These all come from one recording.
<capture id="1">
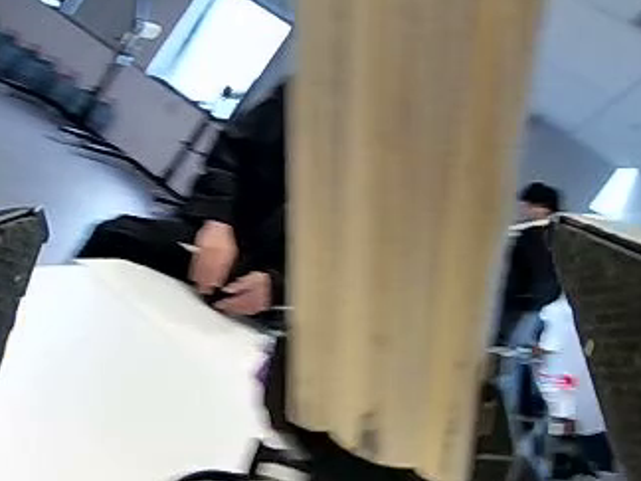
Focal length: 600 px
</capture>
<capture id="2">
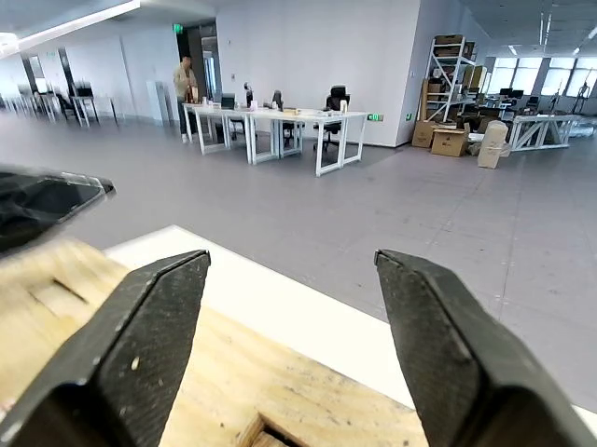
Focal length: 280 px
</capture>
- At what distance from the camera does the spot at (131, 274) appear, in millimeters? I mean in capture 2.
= 72
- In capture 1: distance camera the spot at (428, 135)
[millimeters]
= 118
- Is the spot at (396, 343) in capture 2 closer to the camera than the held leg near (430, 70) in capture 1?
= yes
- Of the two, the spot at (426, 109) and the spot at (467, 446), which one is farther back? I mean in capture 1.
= spot at (467, 446)
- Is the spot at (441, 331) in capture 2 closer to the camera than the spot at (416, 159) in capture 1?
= yes
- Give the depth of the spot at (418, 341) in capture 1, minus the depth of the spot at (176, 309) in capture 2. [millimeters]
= 67
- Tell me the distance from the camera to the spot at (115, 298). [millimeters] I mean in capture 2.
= 63
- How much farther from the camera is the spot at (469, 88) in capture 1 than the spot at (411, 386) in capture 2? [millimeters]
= 38
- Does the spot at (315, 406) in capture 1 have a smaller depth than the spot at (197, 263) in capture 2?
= no
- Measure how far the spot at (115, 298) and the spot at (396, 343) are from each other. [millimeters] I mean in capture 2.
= 74
